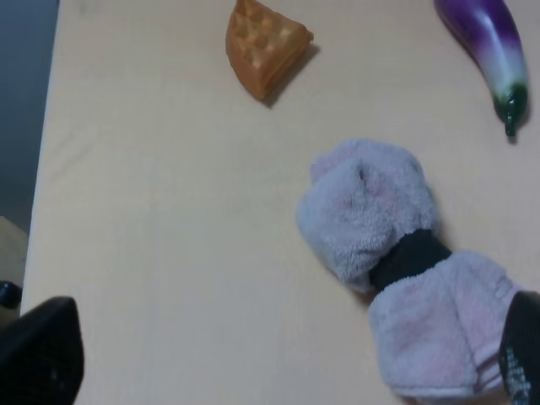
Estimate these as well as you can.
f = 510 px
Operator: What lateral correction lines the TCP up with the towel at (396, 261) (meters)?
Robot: 0.076 right
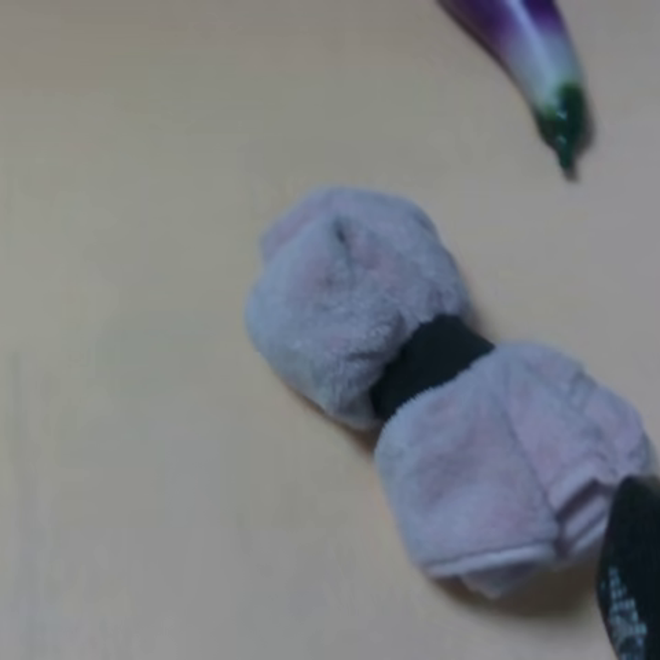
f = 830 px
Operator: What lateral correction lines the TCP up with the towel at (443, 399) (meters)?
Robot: 0.074 right
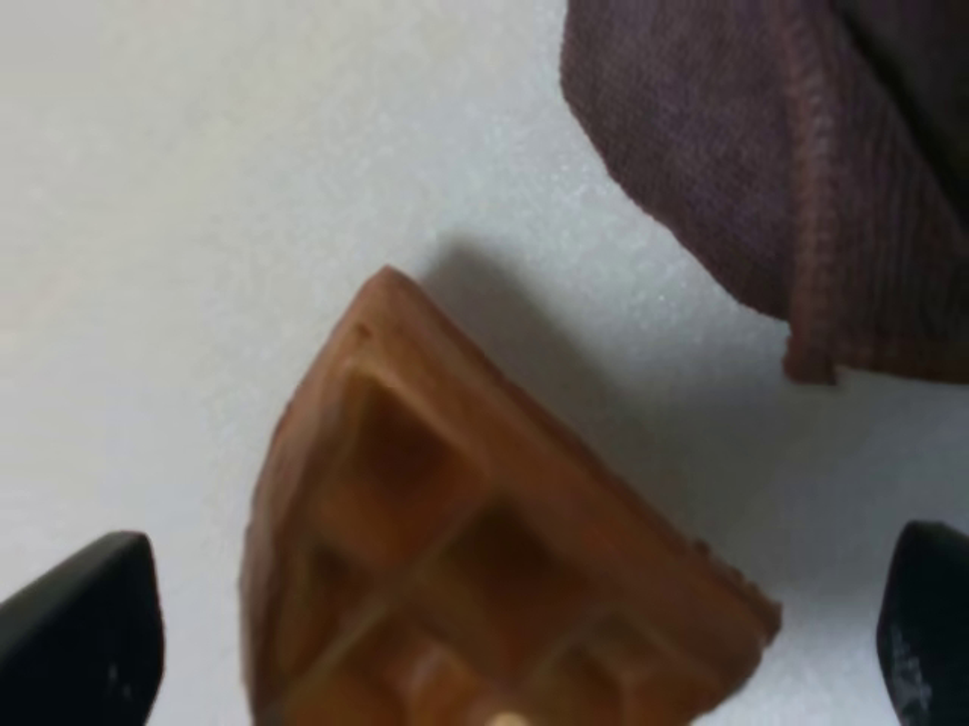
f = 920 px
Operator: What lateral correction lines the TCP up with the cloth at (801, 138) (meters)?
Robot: 0.032 right
